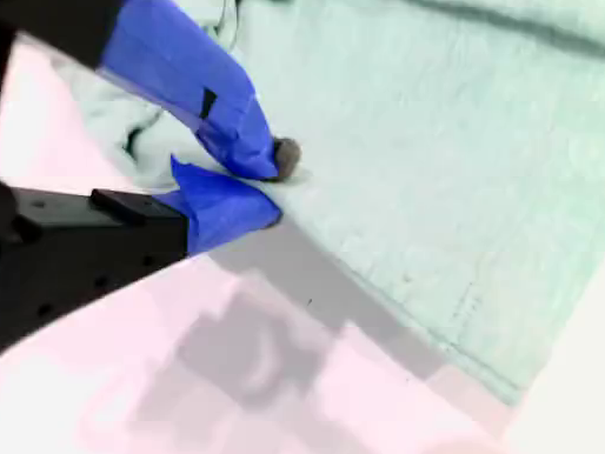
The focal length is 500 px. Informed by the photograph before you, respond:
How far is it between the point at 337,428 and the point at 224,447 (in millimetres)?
43

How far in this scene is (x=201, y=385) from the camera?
0.193 m

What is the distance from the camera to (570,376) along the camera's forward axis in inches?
5.59

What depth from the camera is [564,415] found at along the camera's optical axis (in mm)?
141

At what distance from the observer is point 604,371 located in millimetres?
139

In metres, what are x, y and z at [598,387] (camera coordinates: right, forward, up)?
(0.080, 0.139, -0.048)

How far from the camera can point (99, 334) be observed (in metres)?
0.218

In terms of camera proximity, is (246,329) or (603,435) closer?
(603,435)

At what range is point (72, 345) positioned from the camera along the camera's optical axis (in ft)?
0.734

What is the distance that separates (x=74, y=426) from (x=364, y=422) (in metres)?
0.121

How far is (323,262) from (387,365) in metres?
0.043

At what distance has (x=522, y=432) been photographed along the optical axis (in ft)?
0.477

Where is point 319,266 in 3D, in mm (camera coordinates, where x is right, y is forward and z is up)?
(6, 181, -15)

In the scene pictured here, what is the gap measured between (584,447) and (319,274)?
9.3 cm

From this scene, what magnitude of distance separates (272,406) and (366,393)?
3.5 centimetres

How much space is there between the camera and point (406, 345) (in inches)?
6.41

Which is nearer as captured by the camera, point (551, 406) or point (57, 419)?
point (551, 406)

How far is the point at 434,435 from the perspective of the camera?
155mm

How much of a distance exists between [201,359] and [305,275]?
0.053 meters

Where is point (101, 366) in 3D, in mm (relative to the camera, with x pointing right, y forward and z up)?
(-80, 215, -61)
